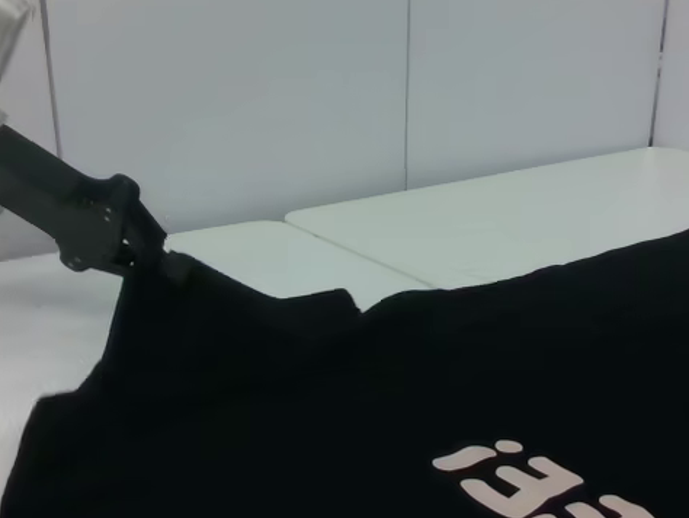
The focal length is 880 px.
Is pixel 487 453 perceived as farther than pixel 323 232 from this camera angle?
No

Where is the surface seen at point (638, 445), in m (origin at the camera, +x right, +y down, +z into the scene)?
(0.154, 0.098, 0.471)

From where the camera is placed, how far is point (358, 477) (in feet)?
1.428

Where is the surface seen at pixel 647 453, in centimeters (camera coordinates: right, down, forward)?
(15.6, 10.0, 46.5)

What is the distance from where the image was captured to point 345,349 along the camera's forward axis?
565mm

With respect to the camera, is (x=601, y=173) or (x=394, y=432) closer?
(x=394, y=432)

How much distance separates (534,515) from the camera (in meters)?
0.410

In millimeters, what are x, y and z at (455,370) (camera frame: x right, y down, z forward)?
(69, 69, 551)

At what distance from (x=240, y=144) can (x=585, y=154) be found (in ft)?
1.663

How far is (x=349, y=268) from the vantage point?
29.77 inches

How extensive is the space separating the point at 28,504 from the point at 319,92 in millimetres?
615

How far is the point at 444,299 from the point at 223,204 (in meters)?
0.330

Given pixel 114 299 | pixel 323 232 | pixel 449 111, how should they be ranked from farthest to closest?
1. pixel 449 111
2. pixel 323 232
3. pixel 114 299

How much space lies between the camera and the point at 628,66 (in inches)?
46.08

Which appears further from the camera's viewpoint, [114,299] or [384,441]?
[114,299]

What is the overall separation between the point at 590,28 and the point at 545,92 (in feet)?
0.329

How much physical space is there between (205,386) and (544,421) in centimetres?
19.3

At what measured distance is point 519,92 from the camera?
1088mm

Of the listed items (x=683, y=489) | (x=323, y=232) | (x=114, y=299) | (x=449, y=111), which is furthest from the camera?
(x=449, y=111)

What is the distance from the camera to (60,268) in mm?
761

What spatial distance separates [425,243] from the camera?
2.704 ft

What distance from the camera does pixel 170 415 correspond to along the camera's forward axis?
486mm

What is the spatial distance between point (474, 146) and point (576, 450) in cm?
65.5
